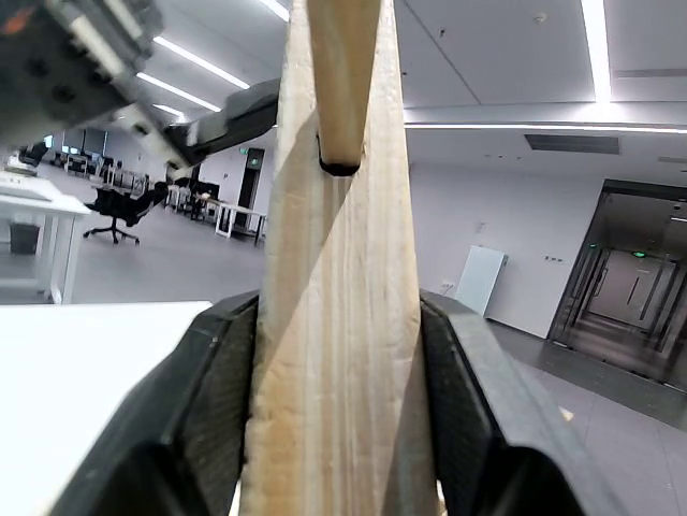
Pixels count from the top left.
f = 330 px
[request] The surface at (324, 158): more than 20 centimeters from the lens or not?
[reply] No
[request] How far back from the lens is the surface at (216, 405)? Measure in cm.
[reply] 6.6 centimeters.
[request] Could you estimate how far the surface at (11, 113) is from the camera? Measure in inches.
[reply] Roughly 5.8 inches from the viewpoint.
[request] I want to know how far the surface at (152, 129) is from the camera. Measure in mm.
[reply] About 163 millimeters from the camera.
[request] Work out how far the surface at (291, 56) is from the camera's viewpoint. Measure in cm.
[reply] It's about 10.6 centimeters away.
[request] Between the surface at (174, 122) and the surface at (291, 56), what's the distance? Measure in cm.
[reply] I'd say 9.6 centimeters.
